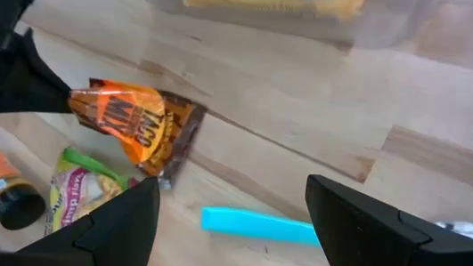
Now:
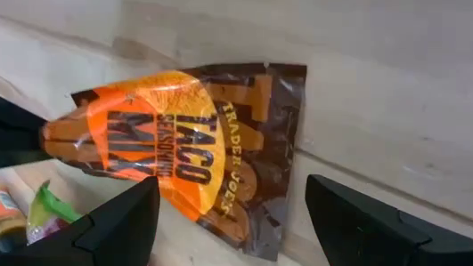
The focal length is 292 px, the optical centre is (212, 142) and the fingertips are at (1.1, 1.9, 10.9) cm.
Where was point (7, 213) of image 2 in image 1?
[14, 173]
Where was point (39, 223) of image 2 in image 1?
[66, 169]
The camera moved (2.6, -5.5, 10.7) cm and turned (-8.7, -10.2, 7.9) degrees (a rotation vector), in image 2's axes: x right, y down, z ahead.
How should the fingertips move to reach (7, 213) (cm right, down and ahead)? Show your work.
Match in image 1: (14, 173)
Lens distortion: small
With the camera's turn undone = (14, 173) rotated by (8.7, 10.2, -7.9) degrees = (86, 149)
Disparity in x = 86 - 7 = 79 px
Pixels from centre = 86 - 212 = -126 px
Depth = (focal length * move right - pixels from centre * move ahead) / disparity = (292 * 2.6 - (-126) * 10.7) / 79 = (759.2 - (-1348.2)) / 79 = 2107.4 / 79 = 26.7 cm
Right of the camera ~ -19.0 cm
Down from the camera ~ 6.6 cm
From the fingertips = (right, down, depth) - fingertips = (-19.0, 6.6, 26.7) - (1.1, 1.9, 10.9) = (-20.1, 4.7, 15.8) cm
Would the fingertips close on that exact spot? no
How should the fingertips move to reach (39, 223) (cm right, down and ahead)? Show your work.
Match in image 1: (66, 169)
Lens distortion: small
With the camera's turn undone = (66, 169) rotated by (8.7, 10.2, -7.9) degrees = (129, 139)
Disparity in x = 129 - 39 = 90 px
Pixels from centre = 129 - 212 = -83 px
Depth = (focal length * move right - pixels from centre * move ahead) / disparity = (292 * 2.6 - (-83) * 10.7) / 90 = (759.2 - (-888.1)) / 90 = 1647.3 / 90 = 18.3 cm
Right of the camera ~ -11.0 cm
Down from the camera ~ 5.2 cm
From the fingertips = (right, down, depth) - fingertips = (-11.0, 5.2, 18.3) - (1.1, 1.9, 10.9) = (-12.1, 3.3, 7.4) cm
Would the fingertips close on that exact spot? no
